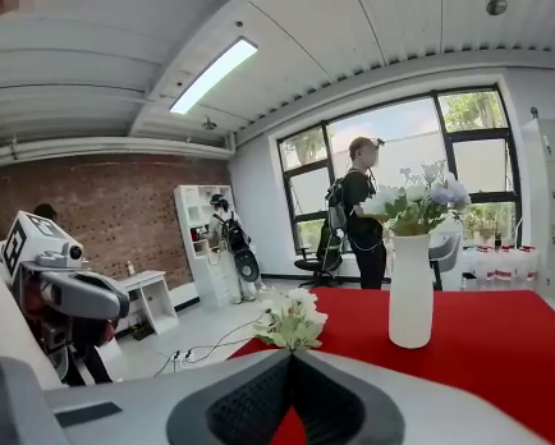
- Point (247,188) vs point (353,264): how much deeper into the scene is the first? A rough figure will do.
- 1.2 m
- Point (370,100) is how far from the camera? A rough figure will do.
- 2.4 m
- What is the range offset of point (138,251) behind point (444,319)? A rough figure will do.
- 2.2 m
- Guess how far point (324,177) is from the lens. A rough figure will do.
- 3.2 m
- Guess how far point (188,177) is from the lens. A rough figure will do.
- 3.4 m
